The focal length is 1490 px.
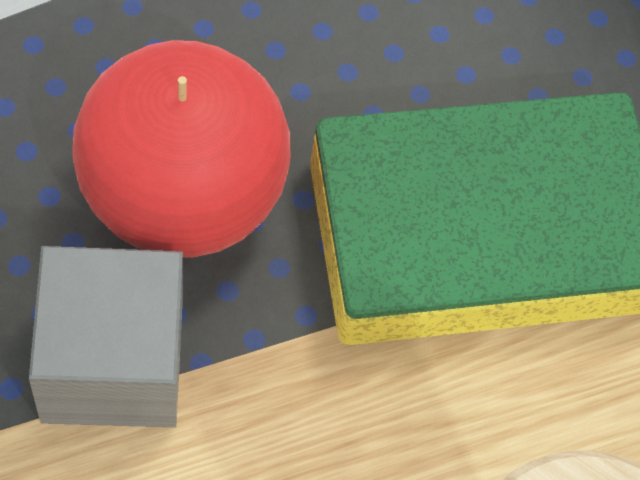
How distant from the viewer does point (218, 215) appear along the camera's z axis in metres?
0.457

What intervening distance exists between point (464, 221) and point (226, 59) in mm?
92

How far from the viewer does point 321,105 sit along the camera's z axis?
20.84 inches

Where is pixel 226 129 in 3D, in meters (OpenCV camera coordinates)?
(-0.028, -0.033, 0.452)

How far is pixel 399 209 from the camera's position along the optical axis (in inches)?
18.91

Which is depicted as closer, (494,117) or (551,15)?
(494,117)

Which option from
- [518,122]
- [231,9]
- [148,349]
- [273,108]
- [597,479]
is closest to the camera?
[597,479]

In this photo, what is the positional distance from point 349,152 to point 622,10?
0.451 ft

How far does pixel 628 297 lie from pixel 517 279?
0.133ft

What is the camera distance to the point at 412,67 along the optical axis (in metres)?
0.540

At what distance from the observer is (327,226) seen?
488 millimetres

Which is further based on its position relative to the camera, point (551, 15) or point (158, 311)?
point (551, 15)

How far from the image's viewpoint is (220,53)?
0.469 meters

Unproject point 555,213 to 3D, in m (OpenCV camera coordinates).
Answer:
(0.076, -0.009, 0.484)

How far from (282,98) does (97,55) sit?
0.222 ft

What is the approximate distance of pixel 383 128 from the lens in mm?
493

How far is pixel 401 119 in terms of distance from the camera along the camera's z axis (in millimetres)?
495
